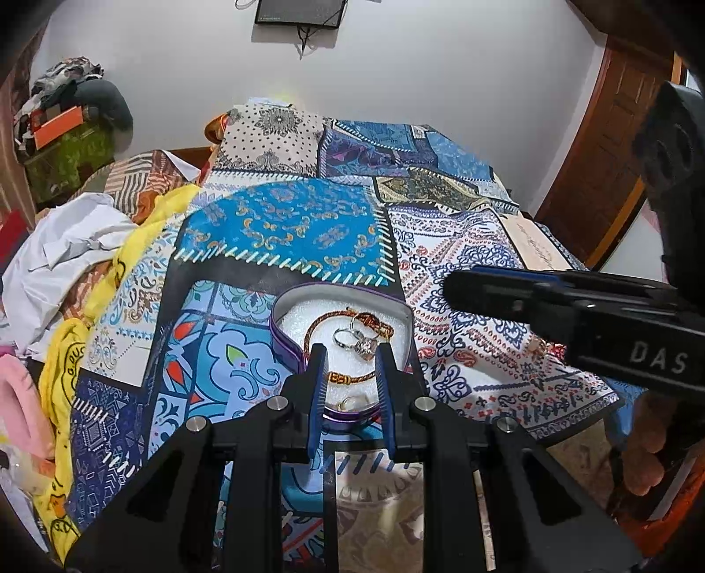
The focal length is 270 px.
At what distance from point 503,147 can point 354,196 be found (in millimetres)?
1727

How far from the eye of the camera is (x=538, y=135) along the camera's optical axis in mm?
1418

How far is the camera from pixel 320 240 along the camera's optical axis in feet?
0.913

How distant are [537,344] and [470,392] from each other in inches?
3.64

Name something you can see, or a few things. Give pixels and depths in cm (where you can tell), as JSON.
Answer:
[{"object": "pink stone", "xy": [359, 346], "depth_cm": 17.6}, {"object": "patchwork bedspread", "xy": [282, 229], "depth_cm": 26.4}, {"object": "purple heart-shaped tin", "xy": [282, 322], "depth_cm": 17.4}, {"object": "braided brown bracelet", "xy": [326, 320]}, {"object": "gold ring", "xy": [348, 401]}, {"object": "wooden door", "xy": [608, 146]}]

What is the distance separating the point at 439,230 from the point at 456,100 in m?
1.435

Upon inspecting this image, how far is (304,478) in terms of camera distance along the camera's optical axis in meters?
0.125

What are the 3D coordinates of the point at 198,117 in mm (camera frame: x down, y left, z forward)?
(-875, 811, 1051)

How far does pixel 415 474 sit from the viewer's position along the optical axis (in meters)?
0.125

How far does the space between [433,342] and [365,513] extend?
0.451 feet

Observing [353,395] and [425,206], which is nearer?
[353,395]

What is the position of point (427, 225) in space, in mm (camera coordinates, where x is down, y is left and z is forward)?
(-76, -95, 334)

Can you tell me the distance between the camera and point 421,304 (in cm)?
24.5

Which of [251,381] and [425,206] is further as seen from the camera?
[425,206]

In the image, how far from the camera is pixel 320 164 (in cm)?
53.1

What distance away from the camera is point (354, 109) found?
48.34 inches

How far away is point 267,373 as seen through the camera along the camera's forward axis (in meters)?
0.169

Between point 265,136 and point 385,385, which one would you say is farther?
point 265,136
